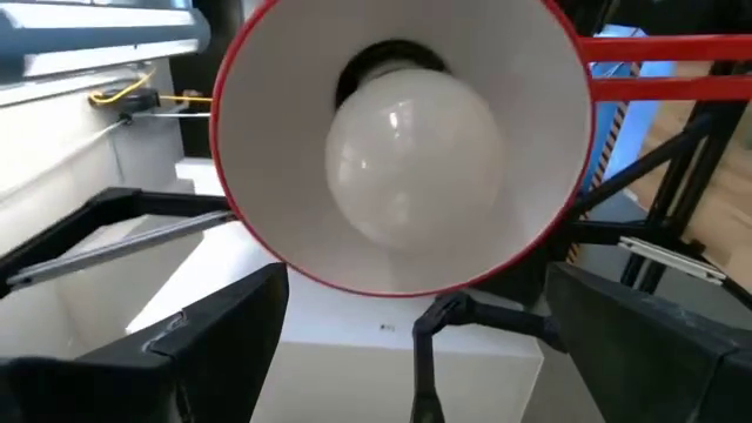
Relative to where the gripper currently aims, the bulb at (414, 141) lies zero centimetres to the left and three centimetres up.
